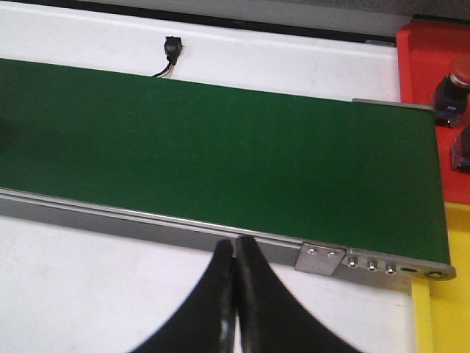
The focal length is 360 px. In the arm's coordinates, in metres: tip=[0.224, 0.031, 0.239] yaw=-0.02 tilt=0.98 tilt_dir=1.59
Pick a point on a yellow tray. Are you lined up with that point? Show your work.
Yellow tray: at (441, 301)
Spot straight below the gripper: (256, 351)
Error right in the image ≈ 0.163 m
Error up in the image ≈ 0.043 m
Image right, in the arm's axes = (cos(yaw), sin(yaw)) = (cos(-0.02), sin(-0.02)) = (1.000, -0.020)
Image up, in the arm's axes = (-sin(yaw), cos(yaw)) = (0.020, 1.000)
Move = error right × image right + error up × image up = 0.163 × (1.000, -0.020) + 0.043 × (0.020, 1.000) = (0.164, 0.040) m
Target = tip + move = (0.224, 0.031) + (0.164, 0.040) = (0.388, 0.071) m
Distance to move = √(0.164² + 0.040²) = 0.169 m
Lined up (within 0.02 m)? 0.169 ≥ 0.02, so no
